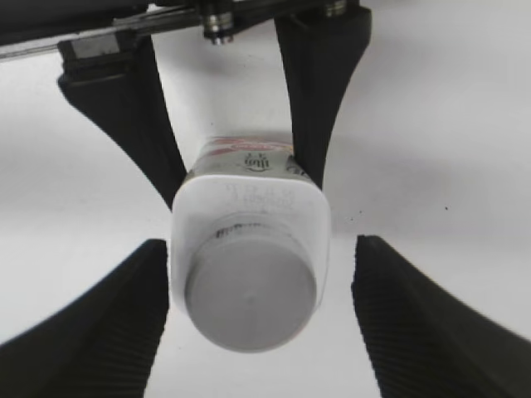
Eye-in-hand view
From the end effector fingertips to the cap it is one centimetre.
